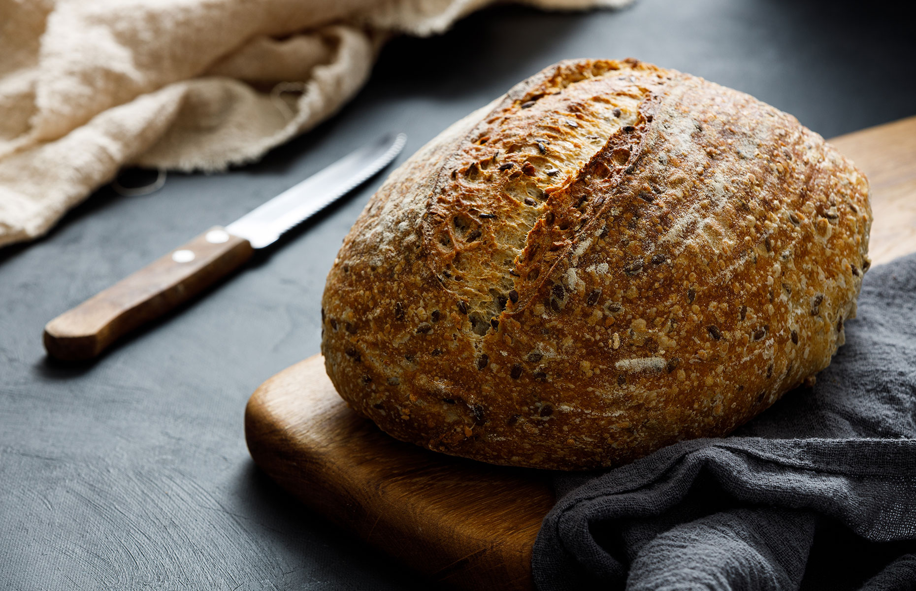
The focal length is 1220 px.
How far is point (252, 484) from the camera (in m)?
0.470
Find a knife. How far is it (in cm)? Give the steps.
Location: (206, 257)
Endpoints: (49, 351), (404, 139)
Size in the image = √((404 − 49)² + (351 − 139)²) = 413 px
Real size ≈ 19.0 cm
Distance = focal length × real size / size in the image = 1220 × 19.0 / 413 = 56.1 cm
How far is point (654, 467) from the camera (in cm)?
40.5
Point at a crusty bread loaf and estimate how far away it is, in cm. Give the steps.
Location: (596, 270)
Endpoints: (321, 344), (866, 202)
Size in the image = √((866 − 321)² + (344 − 202)²) = 563 px
Real size ≈ 19.5 cm
Distance = focal length × real size / size in the image = 1220 × 19.5 / 563 = 42.3 cm
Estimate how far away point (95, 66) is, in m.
0.645
